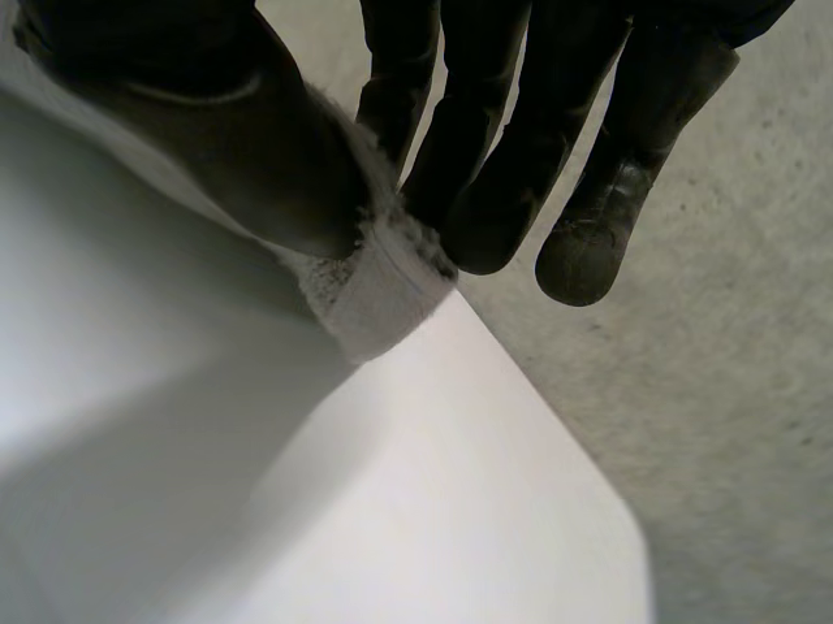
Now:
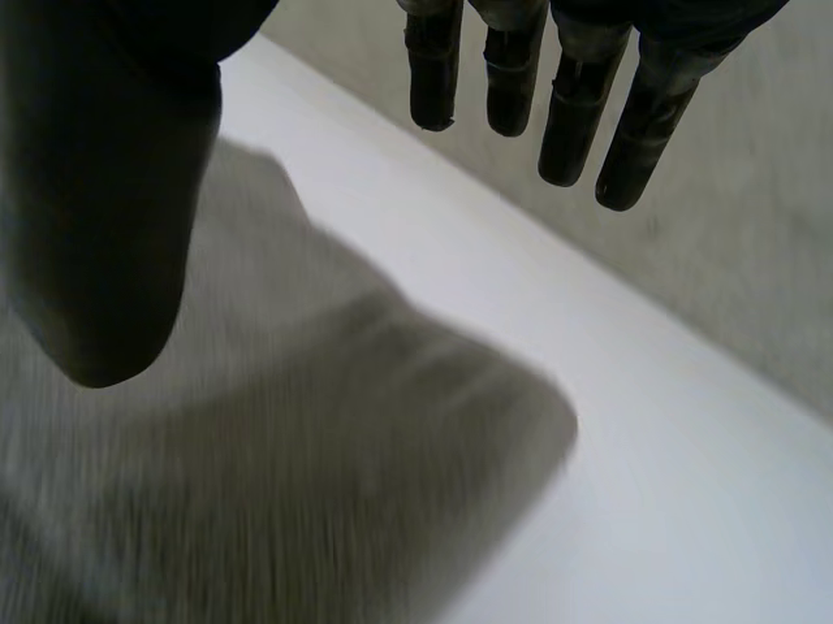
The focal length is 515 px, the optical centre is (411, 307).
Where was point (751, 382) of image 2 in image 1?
[511, 374]
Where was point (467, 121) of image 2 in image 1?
[330, 57]
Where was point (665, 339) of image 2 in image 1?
[447, 320]
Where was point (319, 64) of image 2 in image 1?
out of view
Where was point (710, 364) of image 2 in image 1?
[479, 351]
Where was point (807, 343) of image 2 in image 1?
[564, 351]
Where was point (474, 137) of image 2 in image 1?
[333, 75]
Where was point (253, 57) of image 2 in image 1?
out of view
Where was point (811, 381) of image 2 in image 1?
[559, 383]
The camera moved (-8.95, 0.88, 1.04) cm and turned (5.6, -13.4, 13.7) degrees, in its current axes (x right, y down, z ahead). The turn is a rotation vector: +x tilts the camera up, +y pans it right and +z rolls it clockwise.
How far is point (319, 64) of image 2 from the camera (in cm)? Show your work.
Same point in image 1: out of view, so can't triangulate
Depth by eye ~ 80.9 cm
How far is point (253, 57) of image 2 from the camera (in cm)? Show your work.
Same point in image 1: out of view, so can't triangulate
Depth by eye ~ 71.8 cm
